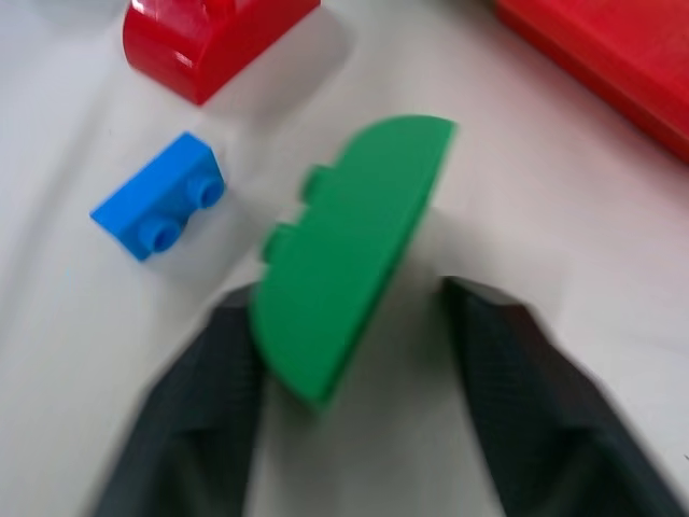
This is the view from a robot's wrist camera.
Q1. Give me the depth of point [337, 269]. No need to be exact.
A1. 7 centimetres

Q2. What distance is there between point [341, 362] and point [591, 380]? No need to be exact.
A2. 4 centimetres

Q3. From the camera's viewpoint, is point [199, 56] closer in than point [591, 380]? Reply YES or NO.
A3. NO

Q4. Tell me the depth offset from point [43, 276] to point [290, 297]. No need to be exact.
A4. -4 centimetres

